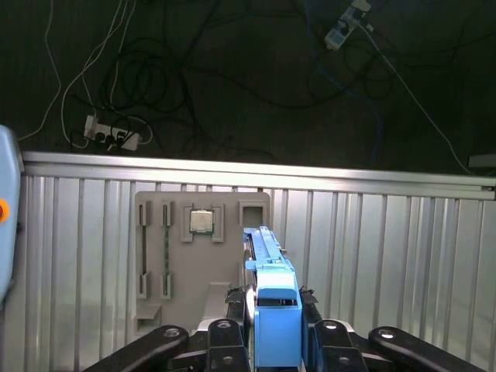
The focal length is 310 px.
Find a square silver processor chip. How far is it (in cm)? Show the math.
Pixel: (202, 218)
Endpoints: (191, 221), (213, 221)
Size in pixels = 213 - 191 = 22 px
Real size ≈ 3.4 cm
Depth = focal length * real size / size in pixels = 310 * 3.4 / 22 = 47.9 cm
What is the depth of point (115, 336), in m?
0.483
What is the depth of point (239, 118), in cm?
128.7
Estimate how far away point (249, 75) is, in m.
1.276
